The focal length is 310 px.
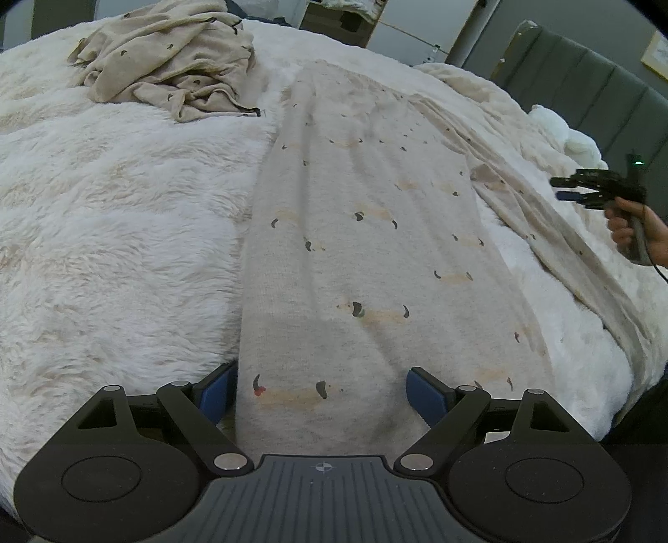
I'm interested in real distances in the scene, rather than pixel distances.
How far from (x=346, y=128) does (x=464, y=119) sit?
1.961 ft

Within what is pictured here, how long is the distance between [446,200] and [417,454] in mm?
271

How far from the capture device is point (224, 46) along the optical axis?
24.5cm

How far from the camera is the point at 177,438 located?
0.070 meters

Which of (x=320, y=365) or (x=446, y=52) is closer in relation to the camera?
(x=320, y=365)

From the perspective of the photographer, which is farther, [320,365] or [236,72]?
[236,72]

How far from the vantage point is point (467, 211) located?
0.283 m

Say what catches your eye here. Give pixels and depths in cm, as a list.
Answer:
- bed (125,217): 14.6 cm
- pants (368,259): 18.5 cm

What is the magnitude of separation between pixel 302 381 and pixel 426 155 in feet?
1.044

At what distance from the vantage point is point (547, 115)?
88.8 centimetres

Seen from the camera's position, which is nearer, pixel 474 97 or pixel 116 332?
pixel 116 332

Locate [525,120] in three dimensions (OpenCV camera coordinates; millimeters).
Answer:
(776, -684, 875)

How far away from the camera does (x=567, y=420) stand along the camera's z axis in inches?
2.52

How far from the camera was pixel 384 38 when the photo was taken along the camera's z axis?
59.49 inches

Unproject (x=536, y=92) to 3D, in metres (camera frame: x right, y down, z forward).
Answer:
(1.038, -1.001, 1.010)

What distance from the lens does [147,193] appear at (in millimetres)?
161

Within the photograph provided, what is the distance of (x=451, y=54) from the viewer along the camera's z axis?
1.544 m

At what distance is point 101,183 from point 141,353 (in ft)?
0.406
